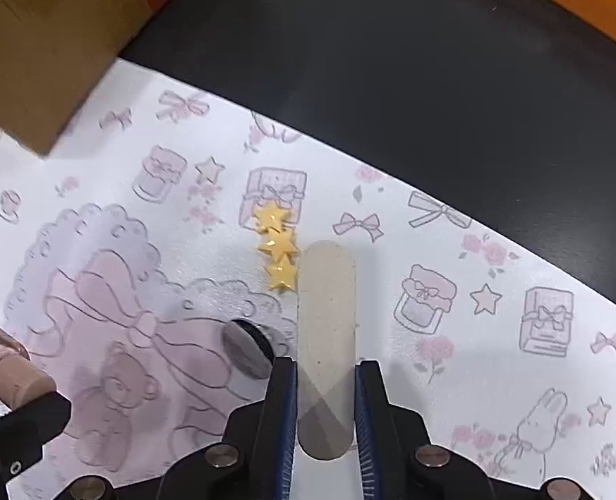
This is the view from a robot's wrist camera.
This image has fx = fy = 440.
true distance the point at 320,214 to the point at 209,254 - 7.3cm
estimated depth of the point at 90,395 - 25.1cm
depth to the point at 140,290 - 26.3cm
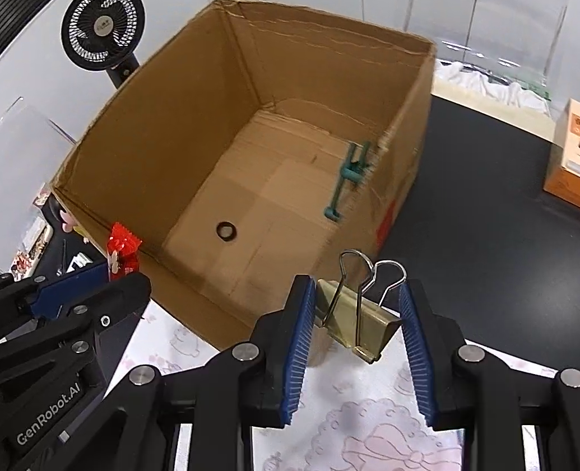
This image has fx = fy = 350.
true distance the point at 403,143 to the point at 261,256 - 24.0cm
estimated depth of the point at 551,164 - 37.7cm
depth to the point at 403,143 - 25.9cm
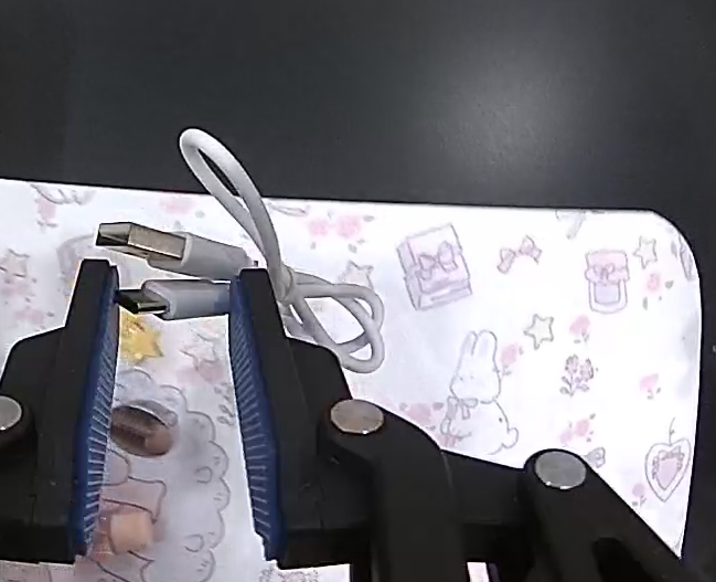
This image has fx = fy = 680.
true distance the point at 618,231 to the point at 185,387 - 27.2cm
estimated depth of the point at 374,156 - 38.9cm
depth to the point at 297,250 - 37.6cm
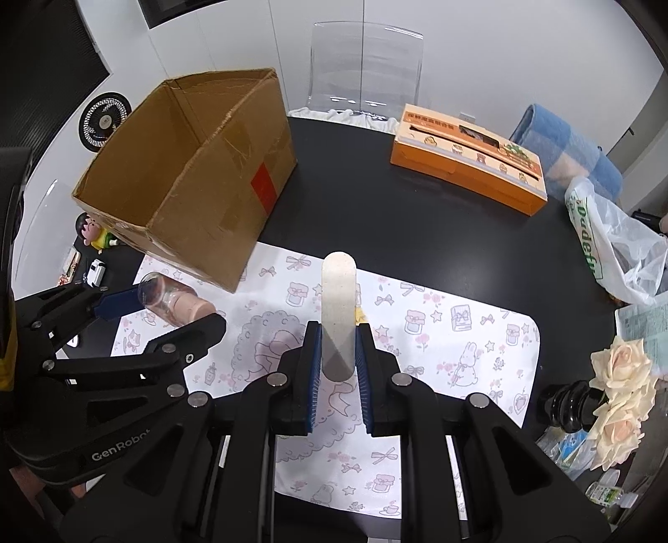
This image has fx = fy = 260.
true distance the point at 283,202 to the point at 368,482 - 50.9cm
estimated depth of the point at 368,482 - 29.3cm
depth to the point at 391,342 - 37.3cm
